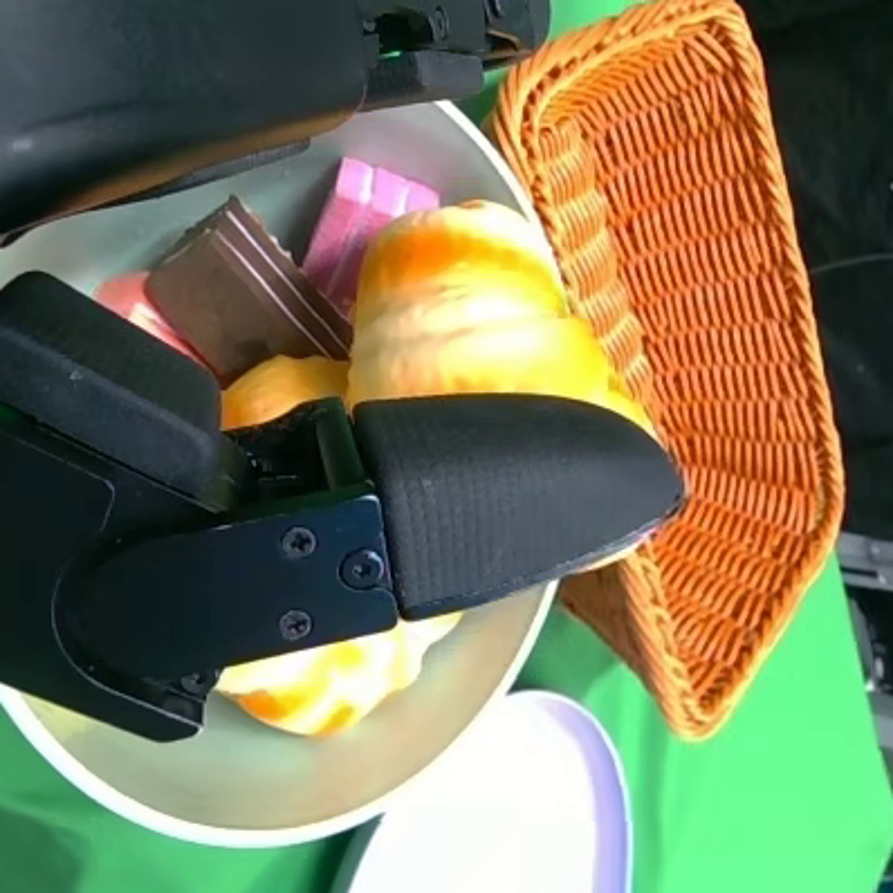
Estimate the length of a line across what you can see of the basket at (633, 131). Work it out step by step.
Physical size ~ 29.5 cm
Edges: (626, 13), (728, 715)
Size in the image = sqrt((728 - 626)**2 + (715 - 13)**2) = 709 px
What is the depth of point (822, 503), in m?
0.46
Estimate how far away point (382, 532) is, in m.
0.08
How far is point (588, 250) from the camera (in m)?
0.44
